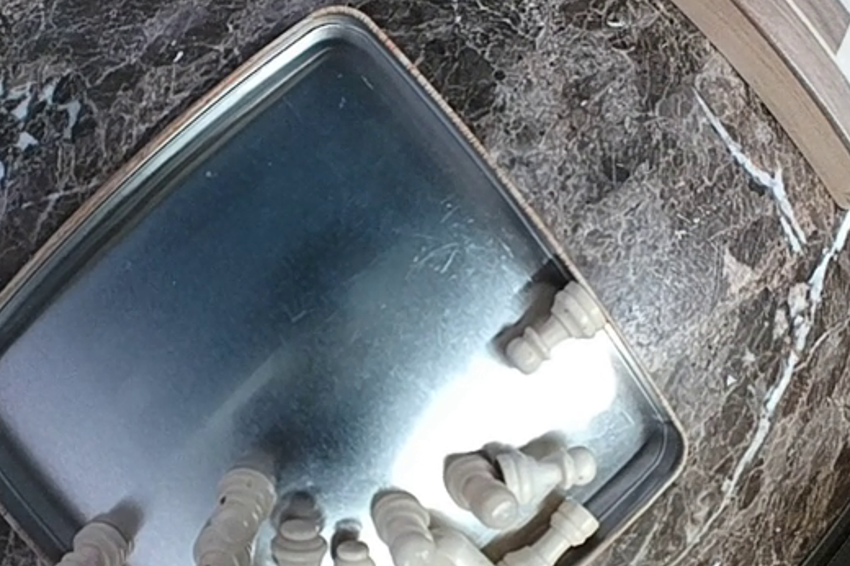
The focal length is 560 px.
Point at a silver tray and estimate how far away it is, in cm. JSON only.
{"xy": [301, 278], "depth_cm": 14.9}
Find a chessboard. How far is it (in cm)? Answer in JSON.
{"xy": [813, 17], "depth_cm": 13.7}
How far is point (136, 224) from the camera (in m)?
0.143
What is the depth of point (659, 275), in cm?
16.1
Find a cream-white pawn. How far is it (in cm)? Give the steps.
Location: (577, 316)
Endpoints: (520, 370), (591, 298)
Size in the image = √((591 - 520)² + (370 - 298)²) = 101 px
Physical size ≈ 2.7 cm
Distance = focal length × physical size / size in the image = 560 × 2.7 / 101 = 15.0 cm
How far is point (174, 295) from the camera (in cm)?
14.6
